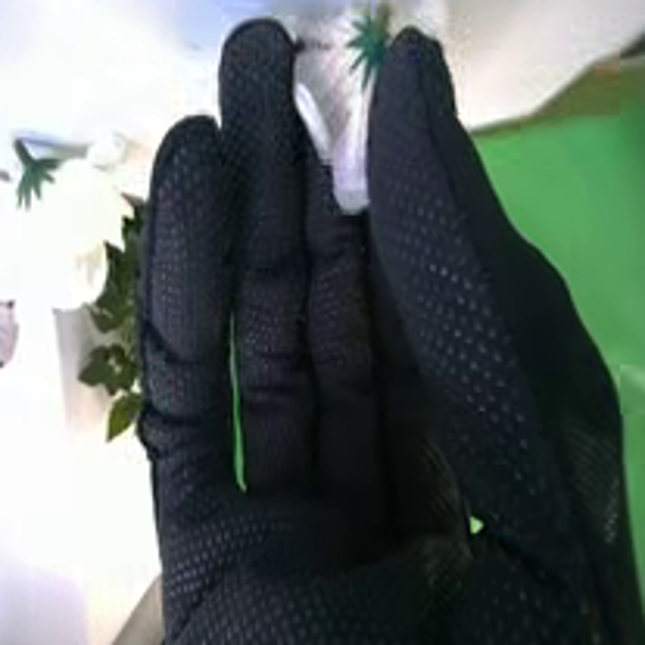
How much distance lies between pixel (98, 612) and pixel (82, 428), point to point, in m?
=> 0.860 meters or so.
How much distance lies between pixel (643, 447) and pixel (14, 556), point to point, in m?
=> 3.785 meters or so.
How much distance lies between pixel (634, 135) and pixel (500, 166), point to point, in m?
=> 0.329 meters or so.
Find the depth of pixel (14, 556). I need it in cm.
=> The depth is 270.5 centimeters.
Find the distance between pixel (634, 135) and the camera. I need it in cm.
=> That's 93.8 centimeters.
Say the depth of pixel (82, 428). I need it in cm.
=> Estimated at 269.0 centimeters.
